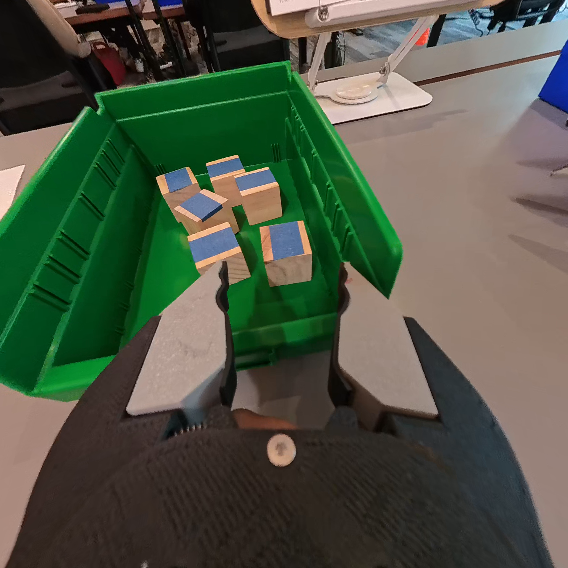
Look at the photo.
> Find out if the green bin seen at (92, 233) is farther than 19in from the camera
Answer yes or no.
no
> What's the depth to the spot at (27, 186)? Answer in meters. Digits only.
0.161
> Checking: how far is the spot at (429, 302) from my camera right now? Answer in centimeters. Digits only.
20.0
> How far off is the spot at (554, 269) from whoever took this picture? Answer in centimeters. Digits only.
20.6
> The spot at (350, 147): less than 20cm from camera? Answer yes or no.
no
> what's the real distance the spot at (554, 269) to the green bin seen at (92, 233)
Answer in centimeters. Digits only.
39.7
